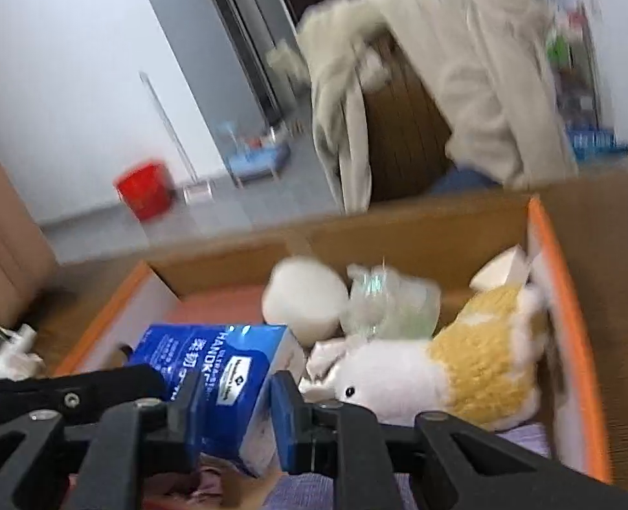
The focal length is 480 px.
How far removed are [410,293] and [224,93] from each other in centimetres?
293.8

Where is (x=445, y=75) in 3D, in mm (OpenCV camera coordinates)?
(260, -340, 855)

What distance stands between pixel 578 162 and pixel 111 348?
1489mm

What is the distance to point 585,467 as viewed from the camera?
15.0cm

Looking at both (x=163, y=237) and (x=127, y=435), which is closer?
(x=127, y=435)

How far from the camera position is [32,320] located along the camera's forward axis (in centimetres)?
55.9

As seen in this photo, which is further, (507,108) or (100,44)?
(100,44)

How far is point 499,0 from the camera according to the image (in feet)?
2.466

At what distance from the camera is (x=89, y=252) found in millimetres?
2785

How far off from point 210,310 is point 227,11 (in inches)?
136.44

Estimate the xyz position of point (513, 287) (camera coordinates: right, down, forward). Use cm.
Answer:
(11.7, 1.8, 26.4)

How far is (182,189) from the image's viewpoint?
9.682 ft

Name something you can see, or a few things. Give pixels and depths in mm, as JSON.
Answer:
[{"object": "blue tissue pack", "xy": [230, 373], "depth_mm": 155}, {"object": "orange-rimmed box", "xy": [579, 334], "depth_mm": 199}]

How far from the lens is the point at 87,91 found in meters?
2.664

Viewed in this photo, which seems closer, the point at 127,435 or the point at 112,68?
the point at 127,435

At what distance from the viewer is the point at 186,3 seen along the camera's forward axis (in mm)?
2643

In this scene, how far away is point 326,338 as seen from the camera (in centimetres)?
33.9

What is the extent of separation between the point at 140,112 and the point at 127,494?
296.4cm
